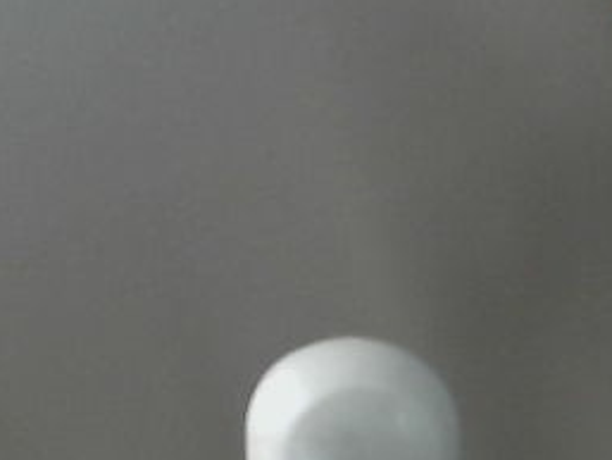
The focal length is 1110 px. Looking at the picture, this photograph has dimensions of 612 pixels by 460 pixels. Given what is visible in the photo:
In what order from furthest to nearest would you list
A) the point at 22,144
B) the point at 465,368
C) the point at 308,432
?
the point at 22,144 → the point at 465,368 → the point at 308,432

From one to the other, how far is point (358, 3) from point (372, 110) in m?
0.025

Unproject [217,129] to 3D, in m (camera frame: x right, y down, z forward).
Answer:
(-0.021, -0.023, 0.261)

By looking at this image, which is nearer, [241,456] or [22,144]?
[241,456]

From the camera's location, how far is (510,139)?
0.248 m

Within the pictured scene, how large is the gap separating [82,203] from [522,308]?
10.6 centimetres

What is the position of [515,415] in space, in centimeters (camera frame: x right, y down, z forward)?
(4.5, 4.0, 24.0)

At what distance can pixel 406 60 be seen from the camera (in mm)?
254

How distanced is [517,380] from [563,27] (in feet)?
0.255

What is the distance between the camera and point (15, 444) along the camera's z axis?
0.262 m

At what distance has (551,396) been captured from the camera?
0.784ft

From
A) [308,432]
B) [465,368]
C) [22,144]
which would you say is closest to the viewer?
[308,432]

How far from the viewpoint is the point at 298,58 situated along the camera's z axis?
25.9 centimetres

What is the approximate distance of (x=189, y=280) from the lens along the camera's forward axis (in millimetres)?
258

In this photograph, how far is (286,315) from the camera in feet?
0.829

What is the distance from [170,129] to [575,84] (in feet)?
0.303

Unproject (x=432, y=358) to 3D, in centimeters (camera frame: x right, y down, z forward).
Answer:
(2.8, 2.9, 24.5)

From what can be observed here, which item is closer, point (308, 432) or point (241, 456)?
point (308, 432)

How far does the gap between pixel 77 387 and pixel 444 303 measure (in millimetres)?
89

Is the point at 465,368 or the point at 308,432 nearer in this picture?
the point at 308,432

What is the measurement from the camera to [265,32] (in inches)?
10.31

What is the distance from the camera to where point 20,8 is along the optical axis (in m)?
0.275

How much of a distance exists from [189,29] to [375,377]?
14.8 cm
